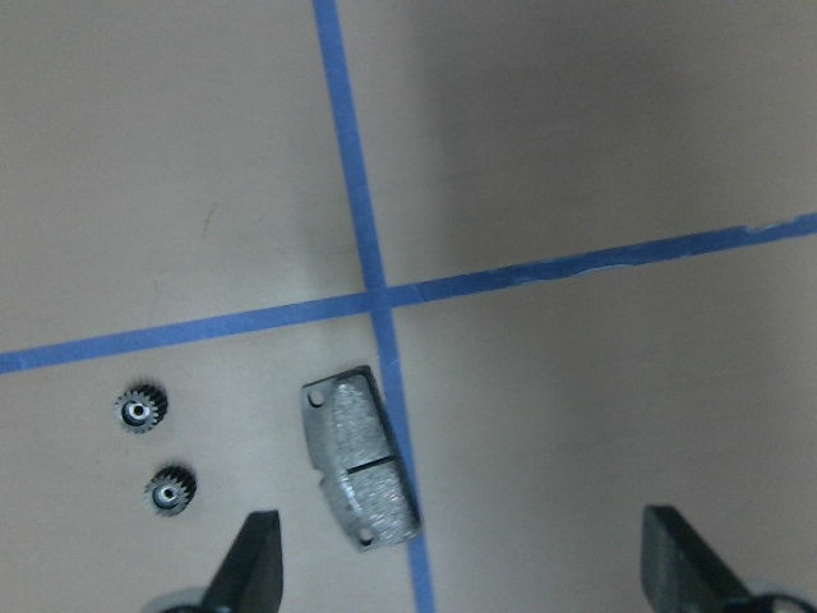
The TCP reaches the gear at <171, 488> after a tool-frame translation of 5.0 inches to the left, 1.6 inches down and 4.6 inches forward.
